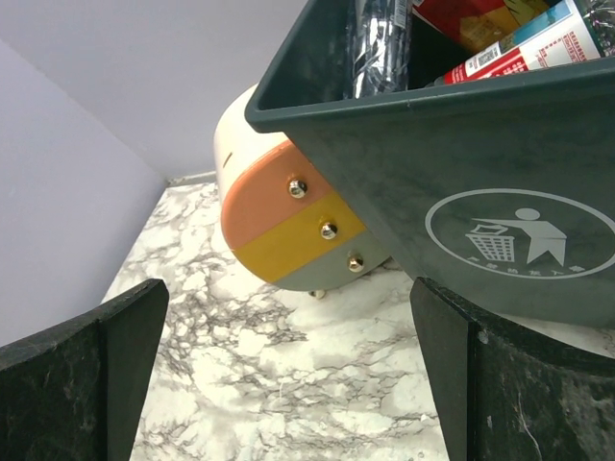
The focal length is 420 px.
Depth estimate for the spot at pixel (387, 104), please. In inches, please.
roughly 9 inches

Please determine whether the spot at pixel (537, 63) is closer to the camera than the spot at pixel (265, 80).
yes

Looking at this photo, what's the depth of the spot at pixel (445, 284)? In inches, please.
roughly 17 inches

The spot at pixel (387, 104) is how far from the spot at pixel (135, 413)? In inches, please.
roughly 7 inches

